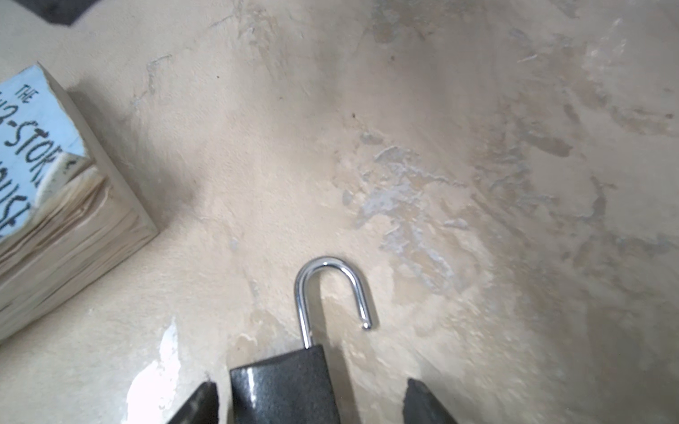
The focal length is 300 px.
Measured from the camera, the spot at pixel (x=15, y=337) is 108 millimetres away.
Measured from the camera, the open padlock at (x=285, y=408) is 87 millimetres away.
Measured from the camera, the spot at pixel (x=416, y=51) is 182 millimetres away.
Measured from the camera, the spot at pixel (x=287, y=240) is 127 millimetres away.
Measured from the camera, the spot at pixel (x=399, y=368) is 104 millimetres away.
Measured from the camera, the spot at pixel (x=88, y=232) is 104 millimetres away.
Given the spot at pixel (x=132, y=317) and the spot at pixel (x=250, y=51), the farther one from the lens is the spot at pixel (x=250, y=51).
The spot at pixel (x=132, y=317) lies at a distance from the open padlock at (x=285, y=408) of about 73 millimetres.
